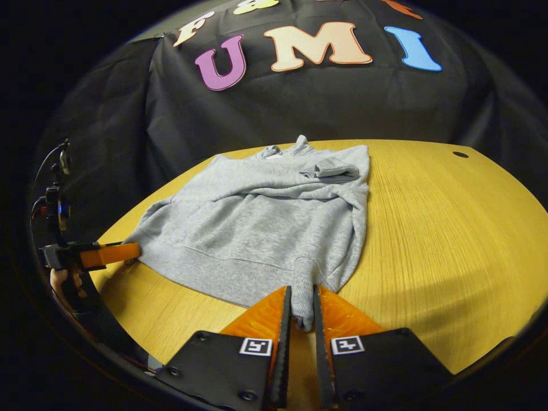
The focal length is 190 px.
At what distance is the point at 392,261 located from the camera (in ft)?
0.494

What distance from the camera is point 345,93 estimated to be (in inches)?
19.87

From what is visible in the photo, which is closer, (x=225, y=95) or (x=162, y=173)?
(x=225, y=95)

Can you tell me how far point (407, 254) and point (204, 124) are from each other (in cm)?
93.2

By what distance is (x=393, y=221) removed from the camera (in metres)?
0.199

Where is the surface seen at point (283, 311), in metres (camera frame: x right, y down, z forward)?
(0.003, 0.078, 0.101)

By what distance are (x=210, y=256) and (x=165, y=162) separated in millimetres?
921

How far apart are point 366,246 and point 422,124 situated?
66.1 cm

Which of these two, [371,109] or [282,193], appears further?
[371,109]

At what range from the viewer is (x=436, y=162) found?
0.320 m

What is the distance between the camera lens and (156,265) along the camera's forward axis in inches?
8.79

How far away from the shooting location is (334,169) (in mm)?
270

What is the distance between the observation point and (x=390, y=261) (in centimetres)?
15.1

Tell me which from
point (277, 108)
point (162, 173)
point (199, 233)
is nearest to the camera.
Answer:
point (199, 233)

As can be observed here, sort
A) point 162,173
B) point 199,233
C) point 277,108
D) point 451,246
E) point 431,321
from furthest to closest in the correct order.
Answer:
1. point 162,173
2. point 277,108
3. point 199,233
4. point 451,246
5. point 431,321

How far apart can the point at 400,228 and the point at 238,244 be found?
20.0 cm

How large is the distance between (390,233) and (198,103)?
3.046 ft

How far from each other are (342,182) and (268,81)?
596 millimetres

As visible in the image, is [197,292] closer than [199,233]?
Yes

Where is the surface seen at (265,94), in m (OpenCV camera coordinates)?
(-0.052, -0.492, 0.597)

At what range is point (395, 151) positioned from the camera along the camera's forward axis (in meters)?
0.428

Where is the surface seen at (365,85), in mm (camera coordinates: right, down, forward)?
(296, -492, 454)

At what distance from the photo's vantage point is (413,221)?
18.8 centimetres
